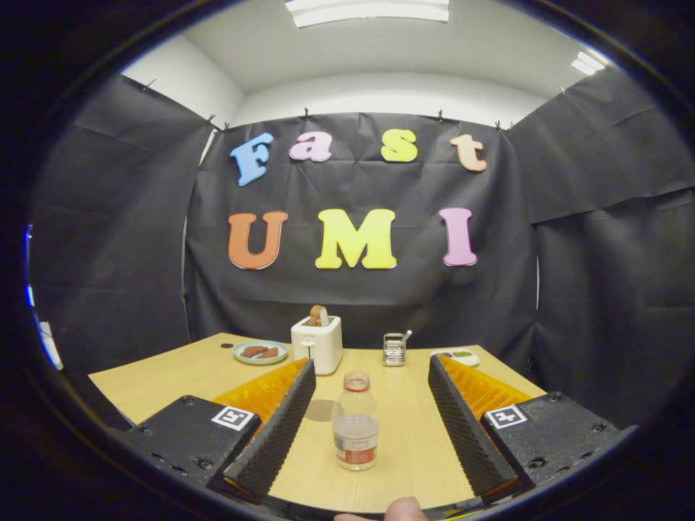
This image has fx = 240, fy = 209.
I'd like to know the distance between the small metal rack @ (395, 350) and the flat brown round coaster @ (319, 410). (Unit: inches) About 13.7 inches apart.
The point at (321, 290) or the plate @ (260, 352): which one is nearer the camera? The plate @ (260, 352) is the nearer one.
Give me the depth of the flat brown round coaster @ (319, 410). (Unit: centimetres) Depth: 41.6 centimetres.
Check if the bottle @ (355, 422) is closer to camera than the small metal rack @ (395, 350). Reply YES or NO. YES
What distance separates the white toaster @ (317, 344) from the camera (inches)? Close to 24.1 inches.
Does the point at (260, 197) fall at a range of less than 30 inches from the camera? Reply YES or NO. NO
